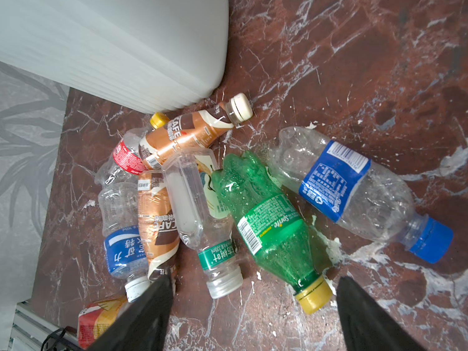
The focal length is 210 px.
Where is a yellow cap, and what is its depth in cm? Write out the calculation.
Location: (314, 297)
Opposite edges: (301, 306), (328, 285)
Size in the image = √((328 − 301)² + (306 − 285)²) = 34 px
True size ≈ 2.8 cm
Depth = focal length × true size ÷ size in the image = 210 × 2.8 ÷ 34 = 17.3 cm
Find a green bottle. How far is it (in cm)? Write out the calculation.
Location: (270, 225)
Opposite edges: (248, 247), (300, 216)
Size in the image = √((300 − 248)² + (247 − 216)²) = 61 px
True size ≈ 5.6 cm
Depth = focal length × true size ÷ size in the image = 210 × 5.6 ÷ 61 = 19.3 cm
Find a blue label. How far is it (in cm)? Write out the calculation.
Location: (341, 166)
Opposite edges: (316, 207), (351, 149)
Size in the image = √((351 − 316)² + (207 − 149)²) = 68 px
True size ≈ 6.0 cm
Depth = focal length × true size ÷ size in the image = 210 × 6.0 ÷ 68 = 18.5 cm
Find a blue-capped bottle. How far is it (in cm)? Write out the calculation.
Location: (354, 190)
Opposite edges: (343, 227), (378, 164)
Size in the image = √((378 − 343)² + (227 − 164)²) = 72 px
True size ≈ 6.1 cm
Depth = focal length × true size ÷ size in the image = 210 × 6.1 ÷ 72 = 17.8 cm
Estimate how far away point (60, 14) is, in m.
0.17
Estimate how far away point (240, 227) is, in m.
0.21
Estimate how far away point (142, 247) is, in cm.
30.0
